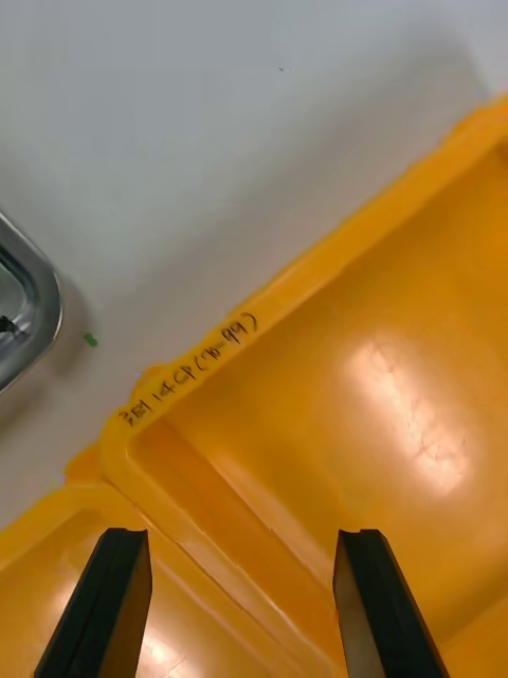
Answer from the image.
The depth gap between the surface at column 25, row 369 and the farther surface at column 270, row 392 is 4.7 centimetres.
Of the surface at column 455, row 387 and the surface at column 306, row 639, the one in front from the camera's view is the surface at column 306, row 639.
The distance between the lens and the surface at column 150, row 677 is 30.2 centimetres.
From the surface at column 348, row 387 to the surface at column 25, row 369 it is 19.3 centimetres.
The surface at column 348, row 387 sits 27.4 centimetres from the camera.
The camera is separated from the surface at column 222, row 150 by 24.0 centimetres.
